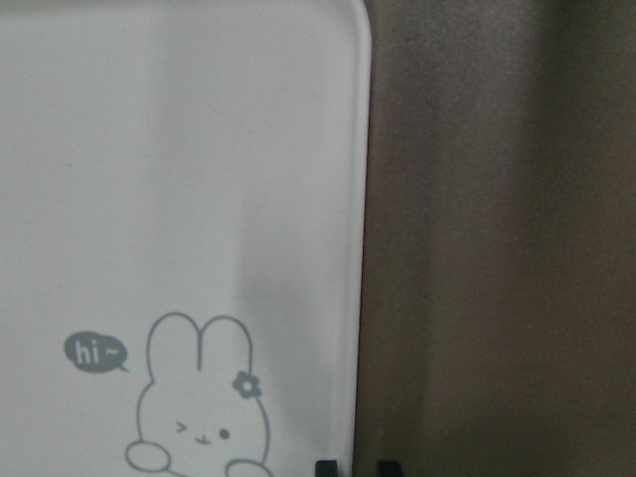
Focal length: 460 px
**Question:** With the gripper opened to 40 mm, will the dark speech bubble fit between the fingers? Answer yes or no.
**Answer:** yes

**Question:** I need the actual distance from the rabbit drawing seen at column 200, row 407 to the dark speech bubble seen at column 95, row 352, not the on-screen one.
**Answer:** about 47 mm

